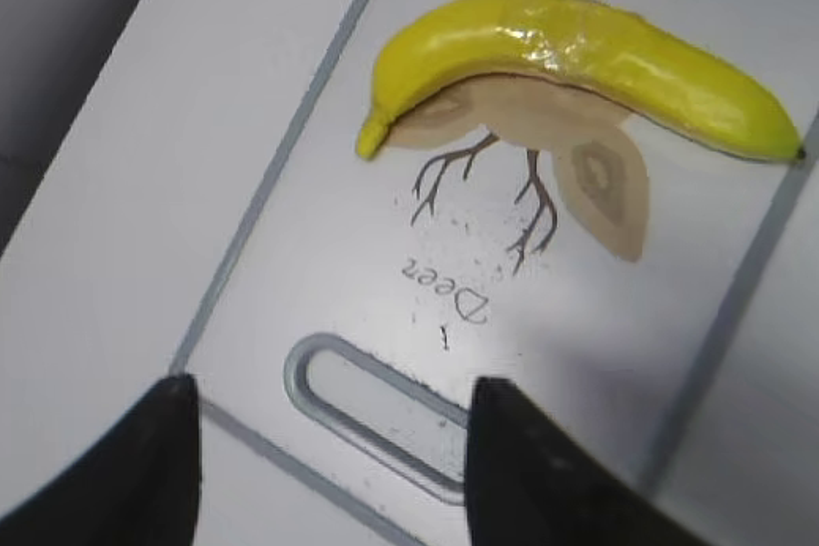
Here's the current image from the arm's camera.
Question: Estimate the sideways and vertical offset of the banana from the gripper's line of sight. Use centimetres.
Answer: 10.1 to the right / 3.4 up

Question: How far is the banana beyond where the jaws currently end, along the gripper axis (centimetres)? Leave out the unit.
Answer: 22.6

